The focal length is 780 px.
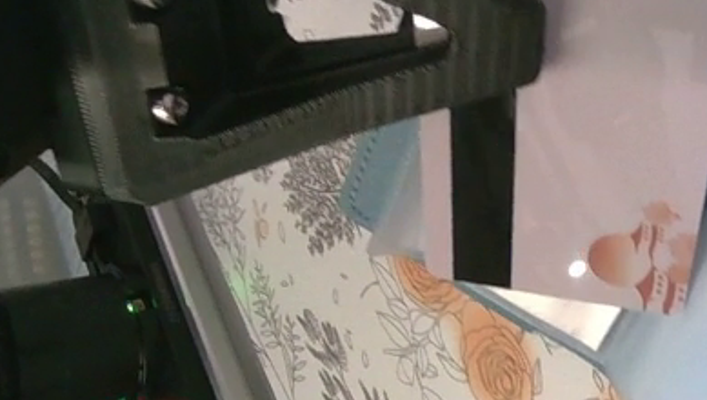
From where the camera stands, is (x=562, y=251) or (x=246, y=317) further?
(x=246, y=317)

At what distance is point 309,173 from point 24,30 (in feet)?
0.512

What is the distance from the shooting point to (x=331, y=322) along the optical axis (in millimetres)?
280

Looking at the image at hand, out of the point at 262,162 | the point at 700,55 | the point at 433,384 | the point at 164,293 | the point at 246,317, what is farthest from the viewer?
the point at 164,293

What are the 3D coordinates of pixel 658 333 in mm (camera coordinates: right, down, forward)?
(65, 29, 160)

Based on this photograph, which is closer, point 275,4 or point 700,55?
point 700,55

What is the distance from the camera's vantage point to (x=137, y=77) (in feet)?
0.443

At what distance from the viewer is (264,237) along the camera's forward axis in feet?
1.032

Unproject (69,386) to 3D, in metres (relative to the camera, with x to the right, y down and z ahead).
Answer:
(-0.118, 0.079, 0.358)

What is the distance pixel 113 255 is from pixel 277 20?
0.279 m

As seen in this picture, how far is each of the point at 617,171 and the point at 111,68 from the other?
88mm

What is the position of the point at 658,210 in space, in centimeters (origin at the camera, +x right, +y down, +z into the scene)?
(5.6, 0.2, 13.8)

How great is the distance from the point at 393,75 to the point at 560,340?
88mm

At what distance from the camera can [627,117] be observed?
131 millimetres

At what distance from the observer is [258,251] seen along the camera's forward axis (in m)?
0.320

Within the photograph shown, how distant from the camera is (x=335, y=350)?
0.280m

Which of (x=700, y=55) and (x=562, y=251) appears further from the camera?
(x=562, y=251)

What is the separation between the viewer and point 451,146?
14.6 cm

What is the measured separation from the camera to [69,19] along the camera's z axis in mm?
129

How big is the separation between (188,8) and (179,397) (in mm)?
263

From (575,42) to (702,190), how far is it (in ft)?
0.118

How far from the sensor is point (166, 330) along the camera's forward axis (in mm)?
373

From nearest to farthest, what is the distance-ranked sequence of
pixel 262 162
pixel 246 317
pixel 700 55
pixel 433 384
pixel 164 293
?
1. pixel 700 55
2. pixel 262 162
3. pixel 433 384
4. pixel 246 317
5. pixel 164 293
